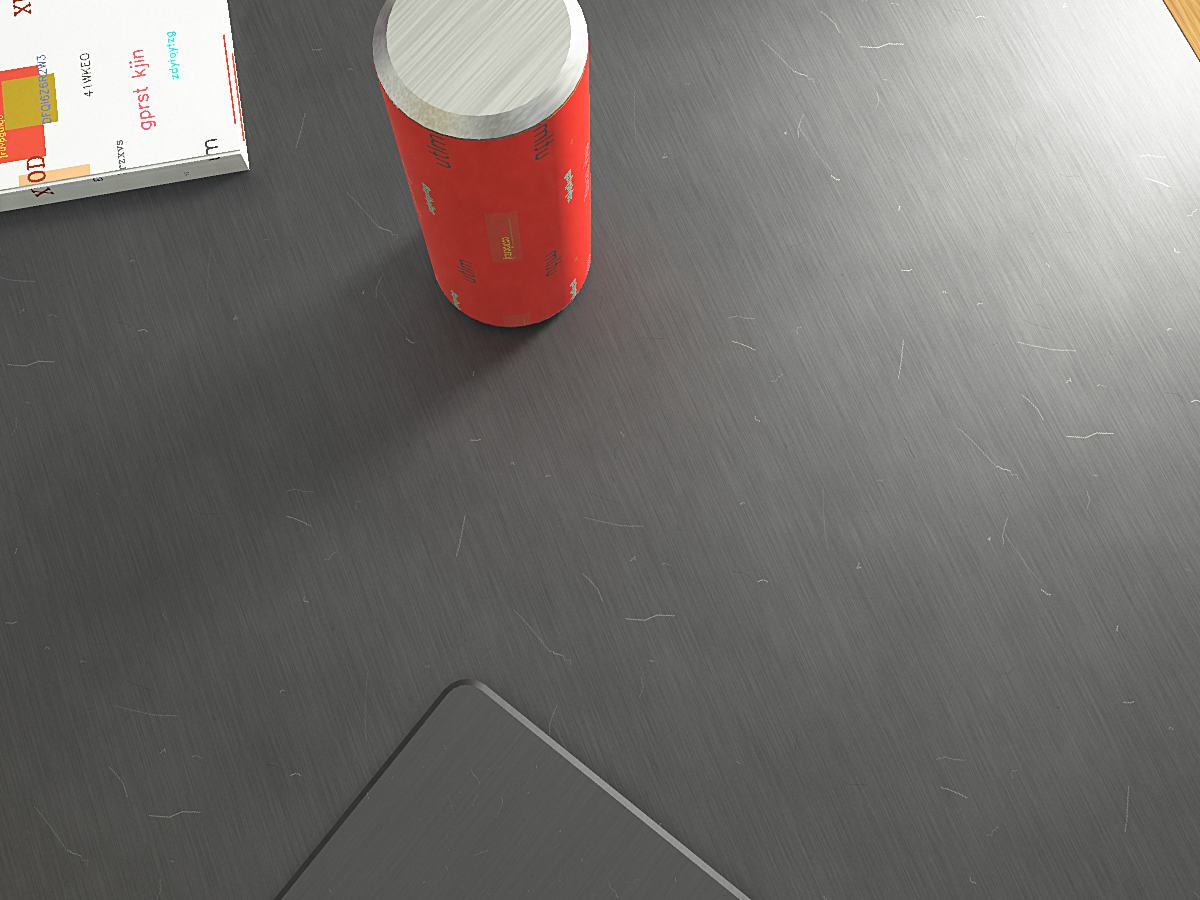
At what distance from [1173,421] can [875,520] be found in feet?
0.34

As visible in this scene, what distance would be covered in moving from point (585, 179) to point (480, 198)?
0.04 m

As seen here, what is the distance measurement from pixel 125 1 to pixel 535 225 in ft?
0.64

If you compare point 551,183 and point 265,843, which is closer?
point 551,183

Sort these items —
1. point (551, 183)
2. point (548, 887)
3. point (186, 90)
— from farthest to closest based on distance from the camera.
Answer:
1. point (186, 90)
2. point (548, 887)
3. point (551, 183)

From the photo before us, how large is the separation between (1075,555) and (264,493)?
0.26 meters

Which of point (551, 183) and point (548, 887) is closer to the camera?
point (551, 183)

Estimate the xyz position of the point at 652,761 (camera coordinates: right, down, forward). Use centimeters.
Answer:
(1.6, 9.5, 41.7)

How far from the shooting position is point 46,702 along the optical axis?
422mm

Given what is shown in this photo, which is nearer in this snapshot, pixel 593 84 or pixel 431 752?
pixel 431 752

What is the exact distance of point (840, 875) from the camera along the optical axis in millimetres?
408

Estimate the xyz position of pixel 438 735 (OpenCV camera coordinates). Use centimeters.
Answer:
(-4.8, 8.5, 40.7)

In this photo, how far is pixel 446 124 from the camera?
329 millimetres

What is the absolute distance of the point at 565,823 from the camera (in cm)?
40.0

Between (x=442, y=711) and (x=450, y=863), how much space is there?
0.04 meters

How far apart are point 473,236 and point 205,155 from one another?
0.13 m

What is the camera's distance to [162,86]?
466 mm

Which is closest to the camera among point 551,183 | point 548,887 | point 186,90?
point 551,183

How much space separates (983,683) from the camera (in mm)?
424

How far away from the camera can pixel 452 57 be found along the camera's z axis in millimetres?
332

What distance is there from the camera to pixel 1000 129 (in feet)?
1.56

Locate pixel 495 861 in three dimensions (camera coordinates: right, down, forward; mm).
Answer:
(-30, 119, 398)

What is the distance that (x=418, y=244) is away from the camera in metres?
0.46
